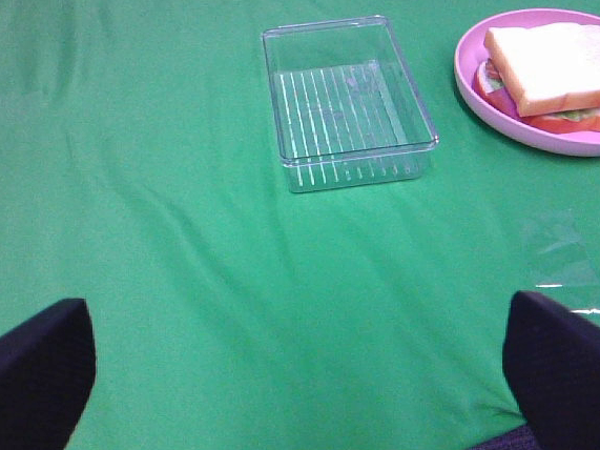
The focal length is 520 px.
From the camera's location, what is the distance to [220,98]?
0.535 metres

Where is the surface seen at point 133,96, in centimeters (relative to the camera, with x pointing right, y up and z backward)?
(-17.5, 13.6, -54.0)

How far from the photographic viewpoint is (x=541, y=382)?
0.356 ft

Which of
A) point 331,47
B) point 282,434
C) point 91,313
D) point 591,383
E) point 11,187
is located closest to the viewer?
point 591,383

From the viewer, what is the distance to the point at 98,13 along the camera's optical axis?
2.083ft

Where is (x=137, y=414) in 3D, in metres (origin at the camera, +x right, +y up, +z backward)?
(-0.107, -0.125, -0.352)

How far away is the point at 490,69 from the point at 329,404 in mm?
356

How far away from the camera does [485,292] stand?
1.298ft

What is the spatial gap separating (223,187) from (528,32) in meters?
0.335

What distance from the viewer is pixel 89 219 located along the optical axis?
17.64 inches

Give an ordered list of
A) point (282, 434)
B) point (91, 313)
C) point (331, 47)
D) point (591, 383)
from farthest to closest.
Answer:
point (331, 47) → point (91, 313) → point (282, 434) → point (591, 383)

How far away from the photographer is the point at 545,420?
0.354 ft

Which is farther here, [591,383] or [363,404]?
[363,404]

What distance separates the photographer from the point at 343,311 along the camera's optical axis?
389 millimetres

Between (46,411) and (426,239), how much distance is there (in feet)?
1.173

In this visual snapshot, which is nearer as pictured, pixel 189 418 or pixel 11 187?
pixel 189 418

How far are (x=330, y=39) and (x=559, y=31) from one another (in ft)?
0.740

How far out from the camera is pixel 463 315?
0.385m

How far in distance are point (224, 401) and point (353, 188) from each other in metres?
0.206

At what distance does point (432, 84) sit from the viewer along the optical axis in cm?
53.7

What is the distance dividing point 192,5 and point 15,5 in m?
0.229

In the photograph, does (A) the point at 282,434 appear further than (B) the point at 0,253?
No

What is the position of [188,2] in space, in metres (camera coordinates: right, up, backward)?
(-0.141, 0.280, -0.643)
